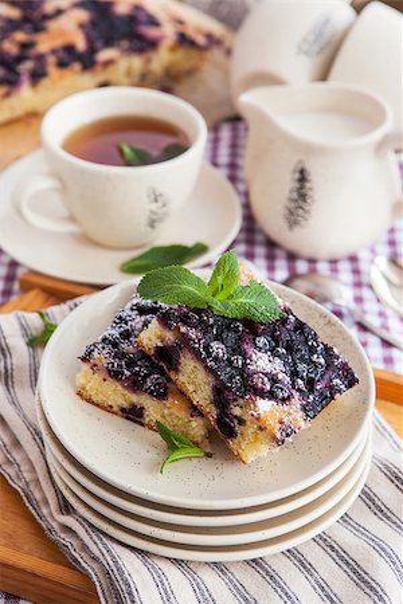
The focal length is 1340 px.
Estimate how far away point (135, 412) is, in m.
0.63
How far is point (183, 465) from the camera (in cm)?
60.6
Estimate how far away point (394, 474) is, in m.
0.66
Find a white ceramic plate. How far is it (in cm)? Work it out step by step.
Pixel: (198, 475)
Opposite edges: (42, 403), (359, 440)
Size in pixels = √((359 - 42)² + (440 - 403)²) = 319 px
Physical size ≈ 14.7 cm
Distance from the camera = focal length · physical size / size in pixels = 1340 · 14.7 / 319 = 61.7 cm
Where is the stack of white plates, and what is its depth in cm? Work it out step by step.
Pixel: (212, 483)
Opposite edges: (43, 435), (363, 483)
Size in pixels = √((363 - 43)² + (483 - 435)²) = 324 px
Physical size ≈ 14.6 cm
Distance from the camera = focal length · physical size / size in pixels = 1340 · 14.6 / 324 = 60.4 cm
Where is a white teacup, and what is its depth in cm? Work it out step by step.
Pixel: (110, 185)
Opposite edges: (28, 220), (202, 118)
Size in pixels = √((202 - 28)² + (220 - 118)²) = 202 px
Physical size ≈ 12.5 cm
Distance from the camera = focal length · physical size / size in pixels = 1340 · 12.5 / 202 = 82.9 cm
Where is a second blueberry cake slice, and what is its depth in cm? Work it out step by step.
Pixel: (247, 373)
Opposite edges: (140, 336), (331, 400)
Size in pixels = √((331 - 140)² + (400 - 336)²) = 201 px
Physical size ≈ 9.2 cm
Distance from the camera = focal length · physical size / size in pixels = 1340 · 9.2 / 201 = 61.3 cm
